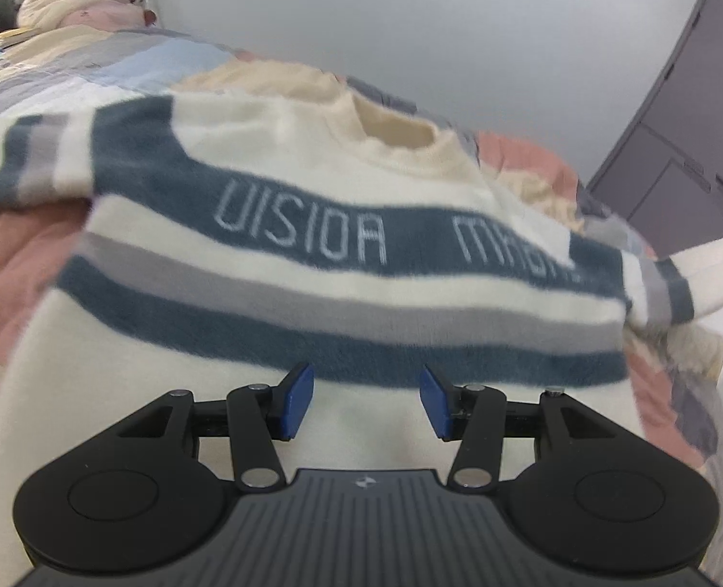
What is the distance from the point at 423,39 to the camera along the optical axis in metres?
1.288

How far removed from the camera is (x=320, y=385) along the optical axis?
187 mm

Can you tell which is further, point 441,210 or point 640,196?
point 640,196

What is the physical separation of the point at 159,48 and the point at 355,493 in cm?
77.1

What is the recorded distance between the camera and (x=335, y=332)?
21.3cm

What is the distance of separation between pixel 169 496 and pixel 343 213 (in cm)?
26.2

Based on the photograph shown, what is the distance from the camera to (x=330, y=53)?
137.5cm

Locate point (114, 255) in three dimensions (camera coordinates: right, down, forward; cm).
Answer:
(-14.6, -2.2, 17.7)

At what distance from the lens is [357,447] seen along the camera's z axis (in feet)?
0.550

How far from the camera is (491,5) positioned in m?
1.121

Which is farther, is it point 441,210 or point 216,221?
point 441,210

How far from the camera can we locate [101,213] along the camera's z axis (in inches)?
7.21

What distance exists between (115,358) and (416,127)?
407 mm

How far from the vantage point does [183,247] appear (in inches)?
8.10

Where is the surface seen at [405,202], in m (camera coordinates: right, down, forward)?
(0.039, -0.083, 0.321)

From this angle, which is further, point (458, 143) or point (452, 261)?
point (458, 143)

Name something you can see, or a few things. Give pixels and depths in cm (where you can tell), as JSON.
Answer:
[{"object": "cream sweater", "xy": [291, 292], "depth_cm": 22.0}, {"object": "dark grey door", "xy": [690, 167]}, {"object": "patchwork quilt", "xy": [21, 254]}]

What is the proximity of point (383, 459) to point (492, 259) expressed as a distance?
0.182 metres
